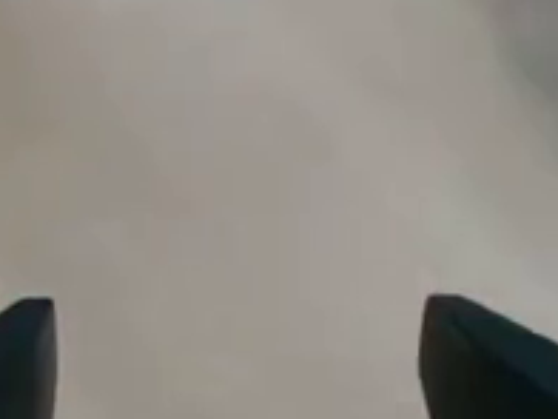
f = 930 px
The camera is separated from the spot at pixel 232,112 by 0.33 m.
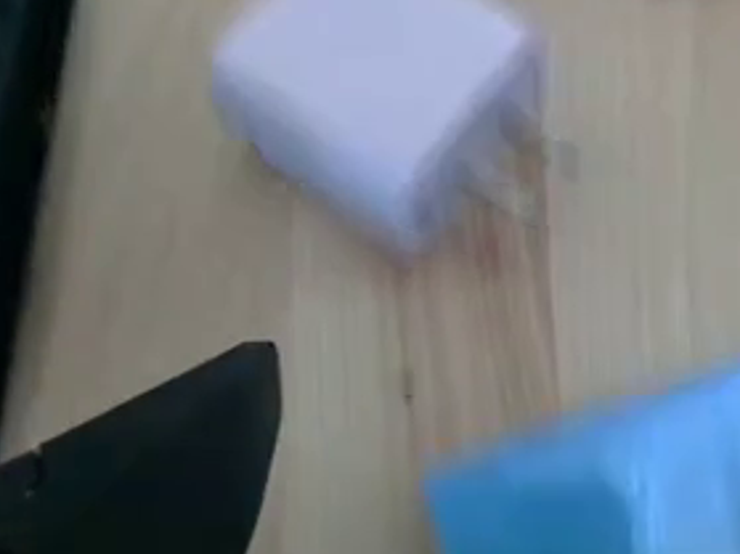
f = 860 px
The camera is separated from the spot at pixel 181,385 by 0.09 m.
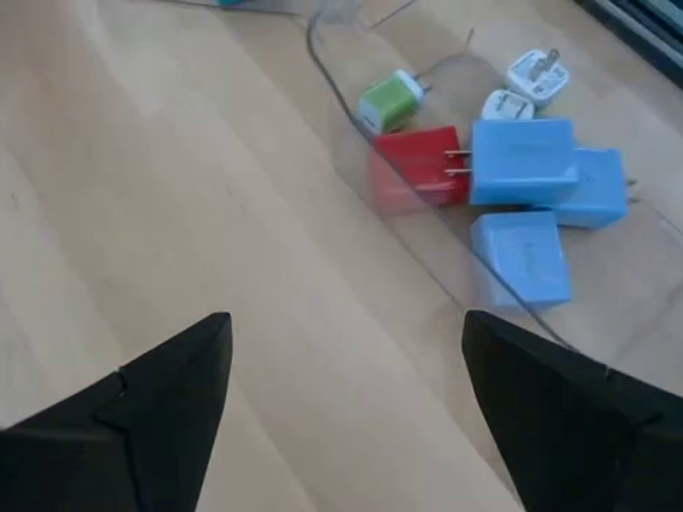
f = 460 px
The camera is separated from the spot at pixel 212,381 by 0.09 m.
